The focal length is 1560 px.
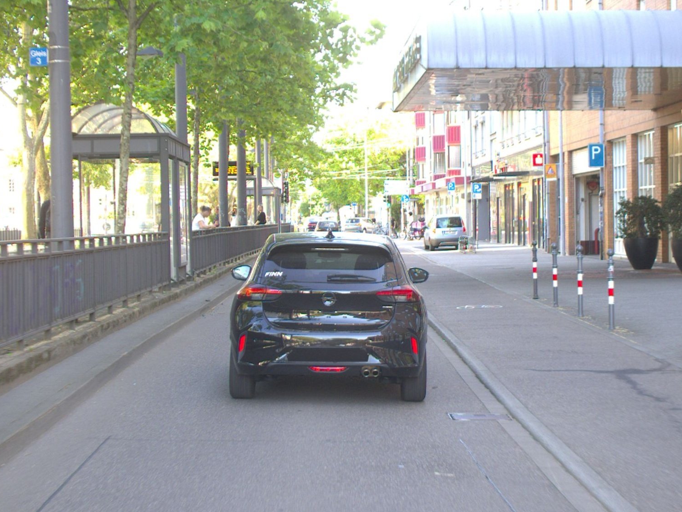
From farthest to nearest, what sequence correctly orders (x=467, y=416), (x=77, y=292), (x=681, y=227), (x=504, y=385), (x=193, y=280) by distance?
(x=681, y=227), (x=193, y=280), (x=77, y=292), (x=504, y=385), (x=467, y=416)

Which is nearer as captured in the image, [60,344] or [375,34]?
[60,344]

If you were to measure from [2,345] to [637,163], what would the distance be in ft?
130

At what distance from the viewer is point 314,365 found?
40.7 feet

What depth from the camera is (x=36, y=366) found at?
42.2 feet

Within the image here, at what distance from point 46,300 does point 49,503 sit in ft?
18.9

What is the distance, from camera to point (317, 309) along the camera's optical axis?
12492 mm

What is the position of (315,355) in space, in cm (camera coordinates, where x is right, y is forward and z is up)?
(-20, 1242, -78)

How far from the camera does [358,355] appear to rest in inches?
489

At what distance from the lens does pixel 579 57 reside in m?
31.6

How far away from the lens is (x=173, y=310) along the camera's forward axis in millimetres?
22941

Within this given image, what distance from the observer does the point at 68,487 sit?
9080 mm

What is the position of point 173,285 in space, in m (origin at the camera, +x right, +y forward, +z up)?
(-2.64, 24.72, -0.47)

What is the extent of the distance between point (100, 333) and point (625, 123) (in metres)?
36.4

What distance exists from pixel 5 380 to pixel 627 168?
41.2 meters

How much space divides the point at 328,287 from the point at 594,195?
155ft

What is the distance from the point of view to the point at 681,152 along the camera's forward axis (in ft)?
142

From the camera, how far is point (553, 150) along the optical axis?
64152mm

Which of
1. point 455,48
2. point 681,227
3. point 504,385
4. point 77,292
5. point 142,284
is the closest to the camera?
point 504,385

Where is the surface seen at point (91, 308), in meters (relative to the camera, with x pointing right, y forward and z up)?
(-2.68, 16.79, -0.56)

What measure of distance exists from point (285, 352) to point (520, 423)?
6.38 feet

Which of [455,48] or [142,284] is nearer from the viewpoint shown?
[142,284]

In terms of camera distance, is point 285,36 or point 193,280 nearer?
point 285,36
